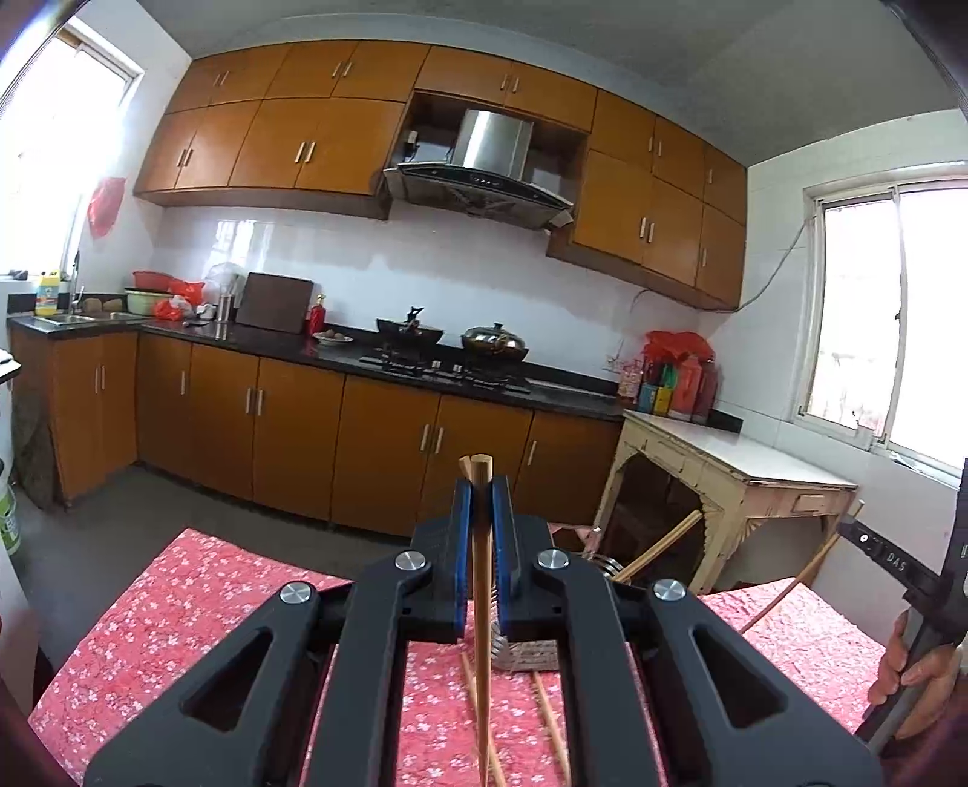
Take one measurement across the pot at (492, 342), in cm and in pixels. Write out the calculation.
Actual size ~ 27.4 cm
Edge pixels: (462, 334), (525, 345)
Size in the image = sqrt((525 - 462)**2 + (345 - 334)**2) = 64 px
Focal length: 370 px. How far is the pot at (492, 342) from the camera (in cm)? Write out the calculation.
Depth = focal length * actual size / size in the image = 370 * 27.4 / 64 = 158.4 cm
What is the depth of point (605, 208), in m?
1.51
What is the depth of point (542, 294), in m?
1.91
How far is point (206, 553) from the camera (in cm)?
34.9
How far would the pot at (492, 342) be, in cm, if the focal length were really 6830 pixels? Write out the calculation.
Depth = focal length * actual size / size in the image = 6830 * 27.4 / 64 = 2924.1 cm
